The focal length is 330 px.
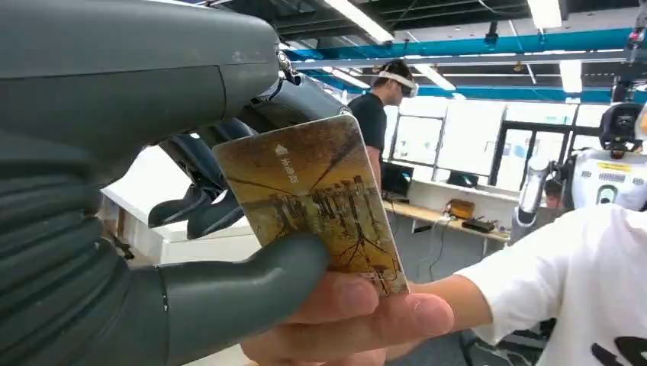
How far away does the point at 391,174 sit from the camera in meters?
2.838

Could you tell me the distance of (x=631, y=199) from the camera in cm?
132.3

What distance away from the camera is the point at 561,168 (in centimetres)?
154.9

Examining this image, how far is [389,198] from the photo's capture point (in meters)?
2.917

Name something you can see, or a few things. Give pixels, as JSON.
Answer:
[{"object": "brown printed card", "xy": [313, 199]}]
